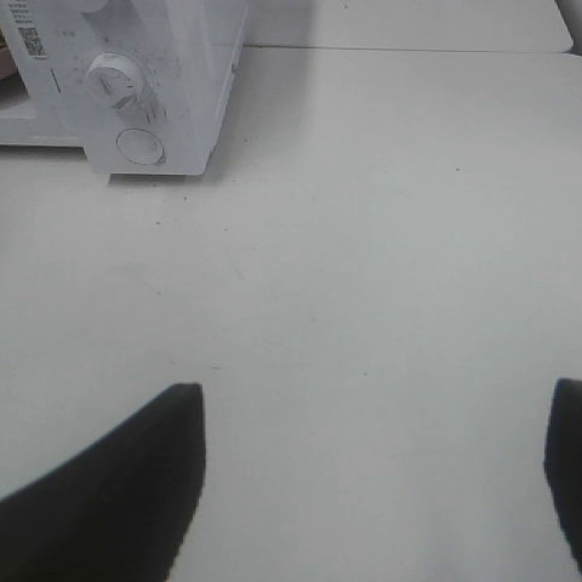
In the end effector frame, the vertical misalignment between the approach axis and the microwave near (x=119, y=79) is 43 millimeters up.
Aligning the TCP with the microwave near (x=119, y=79) requires a shift to the left.
The round button near (x=141, y=146) is positioned to the gripper's left.
Looking down the gripper's axis, the fingertips are behind the microwave near (x=119, y=79) by 349 millimeters.
